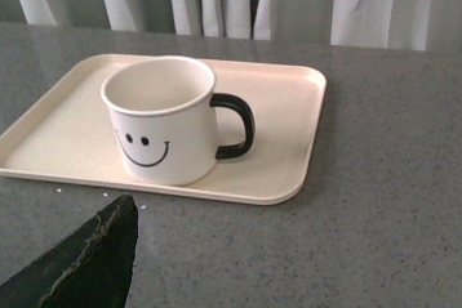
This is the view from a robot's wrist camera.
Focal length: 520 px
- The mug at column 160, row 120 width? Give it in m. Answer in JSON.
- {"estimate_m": 0.105}
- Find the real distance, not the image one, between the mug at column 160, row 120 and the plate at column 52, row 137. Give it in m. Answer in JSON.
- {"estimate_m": 0.186}
